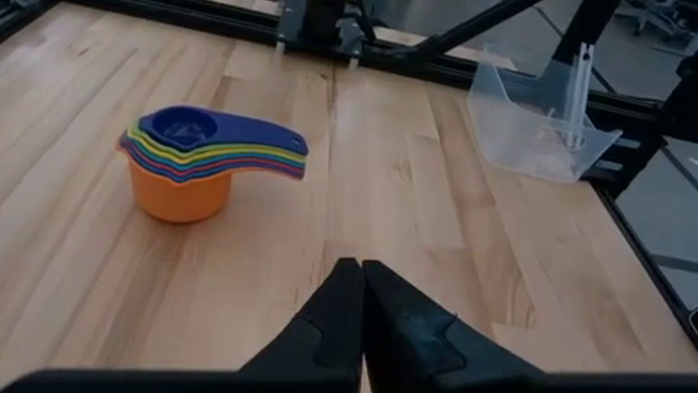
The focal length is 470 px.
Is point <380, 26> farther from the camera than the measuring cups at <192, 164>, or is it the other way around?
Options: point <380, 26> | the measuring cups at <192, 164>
point <380, 26>
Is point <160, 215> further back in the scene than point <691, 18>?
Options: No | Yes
No
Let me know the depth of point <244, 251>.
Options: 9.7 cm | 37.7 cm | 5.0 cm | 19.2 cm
37.7 cm
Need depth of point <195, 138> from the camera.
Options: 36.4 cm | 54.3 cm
36.4 cm
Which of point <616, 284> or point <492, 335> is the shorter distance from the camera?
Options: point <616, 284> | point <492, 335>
point <492, 335>
